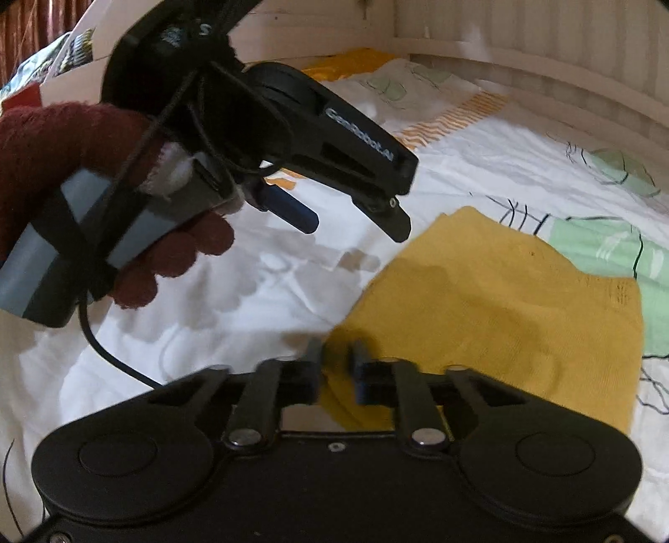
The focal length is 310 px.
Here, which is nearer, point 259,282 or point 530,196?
point 259,282

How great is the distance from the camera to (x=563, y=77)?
62.1 cm

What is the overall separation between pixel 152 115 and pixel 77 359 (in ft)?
0.578

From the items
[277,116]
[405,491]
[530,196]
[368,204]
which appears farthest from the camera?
[530,196]

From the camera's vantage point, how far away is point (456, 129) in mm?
564

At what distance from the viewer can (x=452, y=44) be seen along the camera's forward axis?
2.675 feet

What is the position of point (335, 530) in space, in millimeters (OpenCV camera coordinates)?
(-1, 38, 35)

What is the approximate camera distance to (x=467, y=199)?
1.066 ft

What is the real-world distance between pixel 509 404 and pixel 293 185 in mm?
344

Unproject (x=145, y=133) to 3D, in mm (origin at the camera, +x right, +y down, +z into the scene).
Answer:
(-66, -49, 84)

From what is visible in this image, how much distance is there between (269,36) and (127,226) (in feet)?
2.924

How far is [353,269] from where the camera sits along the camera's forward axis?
0.239 meters

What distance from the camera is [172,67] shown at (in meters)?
0.080

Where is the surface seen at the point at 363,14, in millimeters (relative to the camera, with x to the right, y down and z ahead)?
(87, -943, 840)

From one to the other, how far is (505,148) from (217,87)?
0.575m

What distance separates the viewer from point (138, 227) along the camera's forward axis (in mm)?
102

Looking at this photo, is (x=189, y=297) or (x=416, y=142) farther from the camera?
(x=416, y=142)

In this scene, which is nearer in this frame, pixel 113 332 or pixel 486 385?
pixel 486 385

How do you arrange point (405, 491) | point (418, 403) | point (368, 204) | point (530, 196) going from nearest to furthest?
point (405, 491), point (418, 403), point (368, 204), point (530, 196)

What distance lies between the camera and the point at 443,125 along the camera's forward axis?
1.897 ft

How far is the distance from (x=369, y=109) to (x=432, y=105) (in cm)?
20.4

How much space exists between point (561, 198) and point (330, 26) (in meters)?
0.915

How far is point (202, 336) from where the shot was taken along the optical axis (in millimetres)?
189
